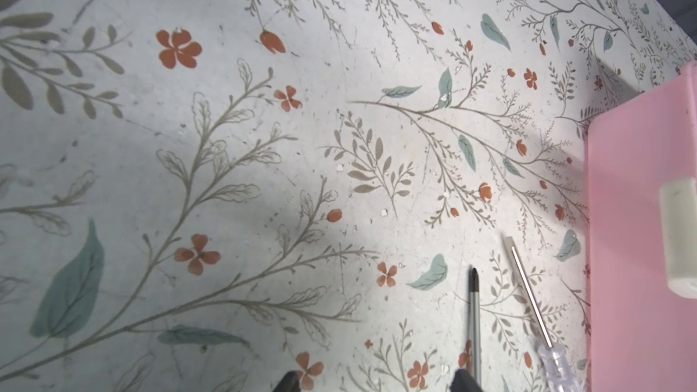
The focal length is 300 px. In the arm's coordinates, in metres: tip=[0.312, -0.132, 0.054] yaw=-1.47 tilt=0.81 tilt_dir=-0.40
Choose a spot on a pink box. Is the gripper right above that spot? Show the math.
Pink box: at (638, 274)
Where the gripper would land: (330, 362)
Error right in the picture: about 0.200 m
Error up in the picture: about 0.037 m
Picture right, in the arm's axes = (cos(yaw), sin(yaw)) = (cos(-1.47), sin(-1.47)) = (0.101, -0.995)
Picture up, in the arm's axes = (-sin(yaw), cos(yaw)) = (0.995, 0.101)
Move = error right * picture right + error up * picture up = 0.200 * (0.101, -0.995) + 0.037 * (0.995, 0.101) = (0.057, -0.195) m
Goal = tip + move = (0.312, -0.132) + (0.057, -0.195) = (0.369, -0.327) m
Distance to move = sqrt(0.057^2 + (-0.195)^2) = 0.203 m
Lined up (within 0.02 m)? 0.203 >= 0.02, so no
